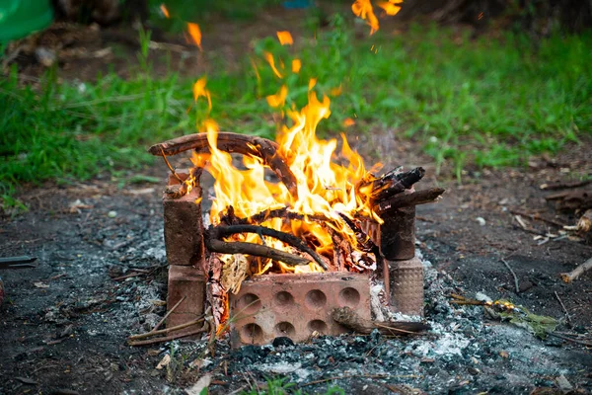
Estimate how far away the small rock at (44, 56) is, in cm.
725.4
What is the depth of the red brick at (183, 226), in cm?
299.4
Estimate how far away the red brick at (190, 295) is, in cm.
308.6
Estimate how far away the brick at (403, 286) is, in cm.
320.9
